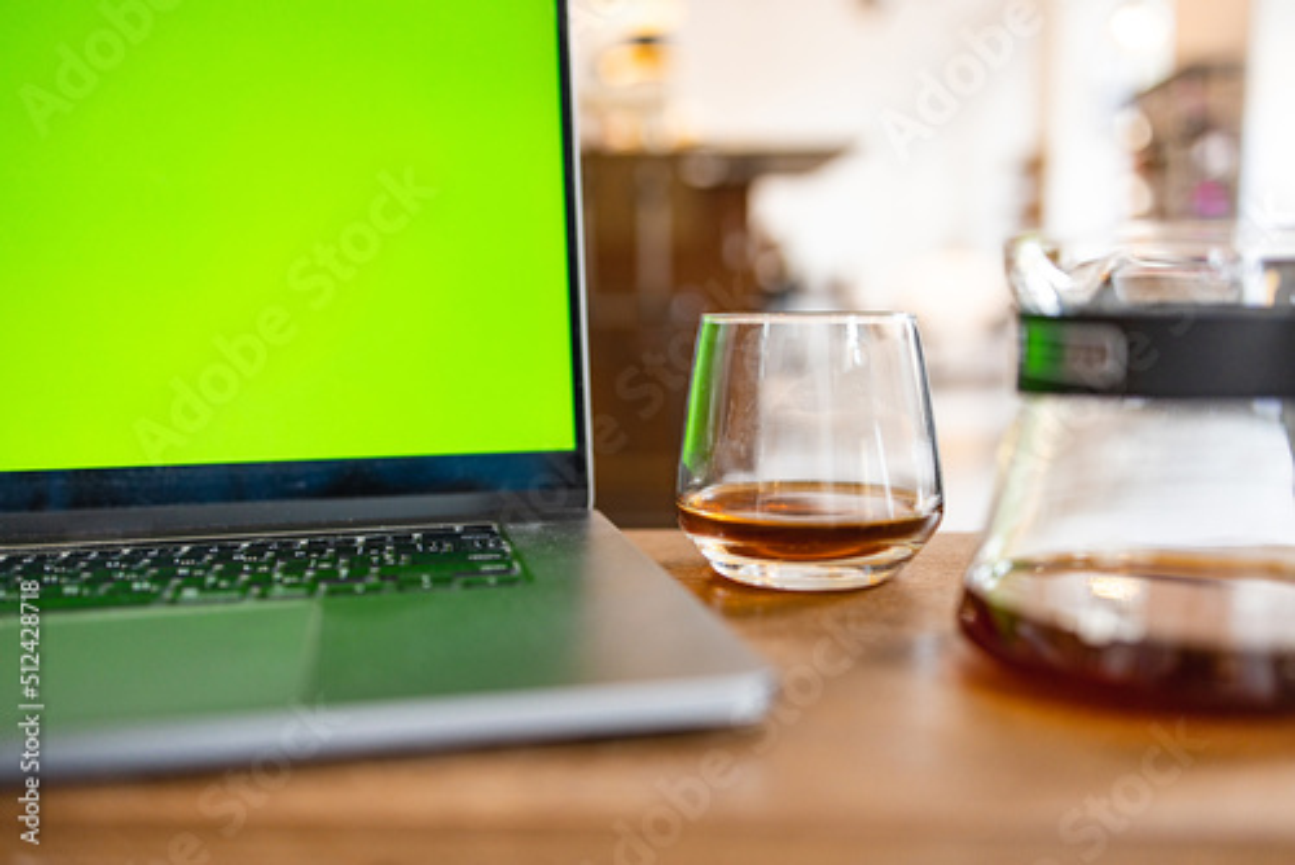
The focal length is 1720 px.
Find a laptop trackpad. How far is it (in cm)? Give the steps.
Position in the image: (177, 661)
Edges: (47, 674), (314, 646)
Size in pixels = √((314 - 47)² + (674 - 646)²) = 268 px
True size ≈ 7.7 cm
Depth = focal length · true size / size in pixels = 1720 · 7.7 / 268 = 49.4 cm
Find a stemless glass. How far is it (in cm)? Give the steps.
Position in the image: (809, 449)
Edges: (806, 314), (811, 589)
Size in pixels = √((811 - 806)² + (589 - 314)²) = 275 px
True size ≈ 9.3 cm
Depth = focal length · true size / size in pixels = 1720 · 9.3 / 275 = 58.2 cm
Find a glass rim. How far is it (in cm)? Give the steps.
Position in the image: (811, 317)
Edges: (703, 319), (915, 317)
Size in pixels = √((915 - 703)² + (319 - 317)²) = 212 px
True size ≈ 7.1 cm
Depth = focal length · true size / size in pixels = 1720 · 7.1 / 212 = 57.6 cm
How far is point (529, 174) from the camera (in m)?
0.687
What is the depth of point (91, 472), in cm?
66.7
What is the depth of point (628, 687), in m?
0.461
